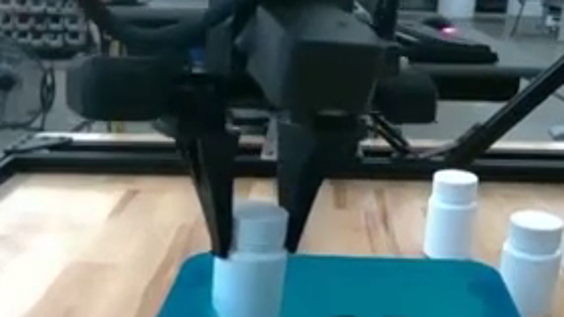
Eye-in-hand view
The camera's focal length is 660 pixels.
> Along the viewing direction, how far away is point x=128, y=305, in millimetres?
Around 496 millimetres
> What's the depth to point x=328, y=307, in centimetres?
Around 40.5 centimetres
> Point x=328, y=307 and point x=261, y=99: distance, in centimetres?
Around 15.2 centimetres
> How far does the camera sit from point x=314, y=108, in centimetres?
Around 26.7 centimetres
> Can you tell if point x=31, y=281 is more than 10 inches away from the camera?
Yep
